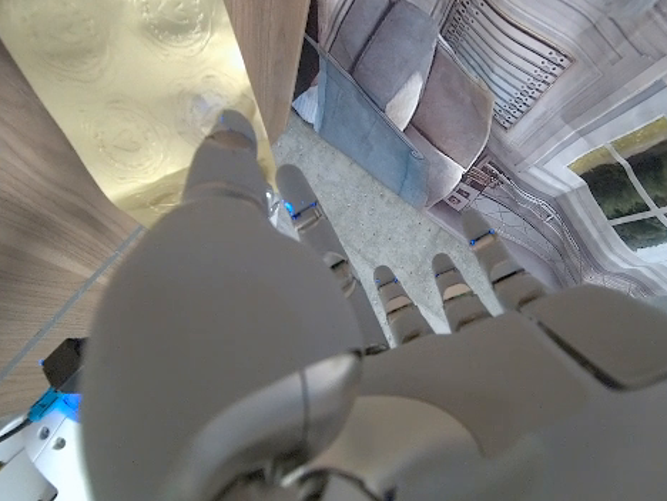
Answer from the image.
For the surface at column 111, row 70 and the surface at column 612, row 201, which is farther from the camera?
surface at column 612, row 201
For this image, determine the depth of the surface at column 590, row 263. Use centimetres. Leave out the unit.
61
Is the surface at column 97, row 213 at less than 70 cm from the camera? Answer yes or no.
yes
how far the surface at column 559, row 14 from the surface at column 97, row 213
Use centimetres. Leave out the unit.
61
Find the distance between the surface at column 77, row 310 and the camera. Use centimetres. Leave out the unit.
51
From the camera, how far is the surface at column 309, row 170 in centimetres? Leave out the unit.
88
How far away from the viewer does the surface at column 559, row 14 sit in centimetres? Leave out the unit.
38
